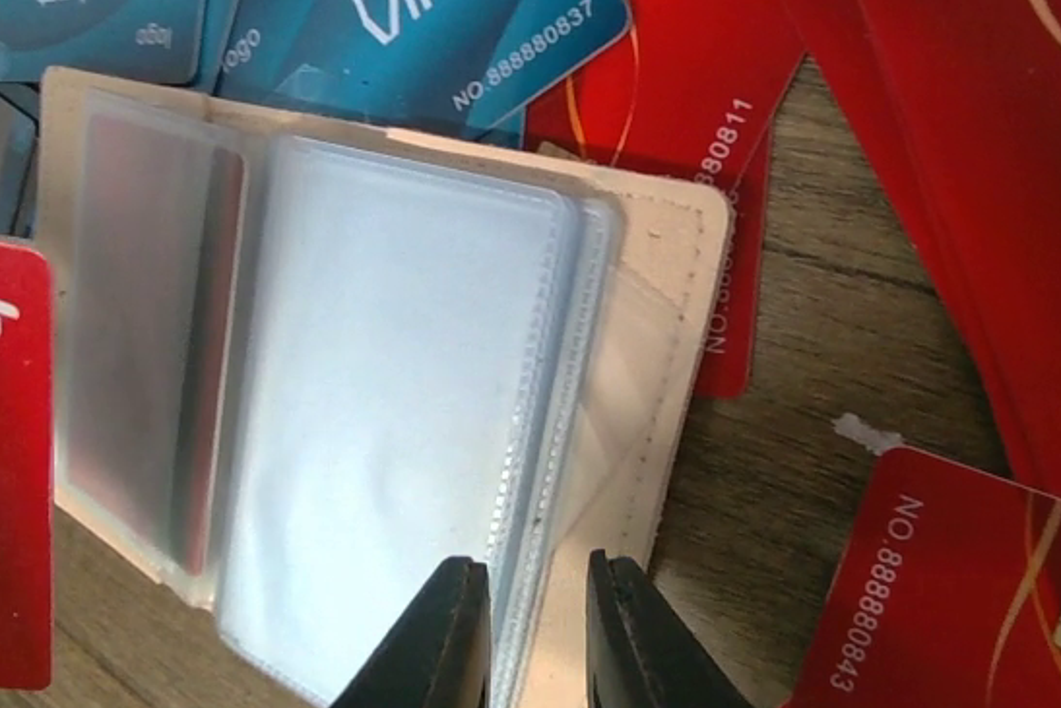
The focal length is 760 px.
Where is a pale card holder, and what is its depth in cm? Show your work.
Position in the image: (319, 289)
Edges: (282, 679), (392, 130)
Size in pixels = √((392 - 282)² + (679 - 130)²) = 560 px
True size ≈ 10.2 cm
Distance from the camera = focal length × true size / size in pixels = 760 × 10.2 / 560 = 13.8 cm
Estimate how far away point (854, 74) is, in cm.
9.4
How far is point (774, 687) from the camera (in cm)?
10.3
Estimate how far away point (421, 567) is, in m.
0.122
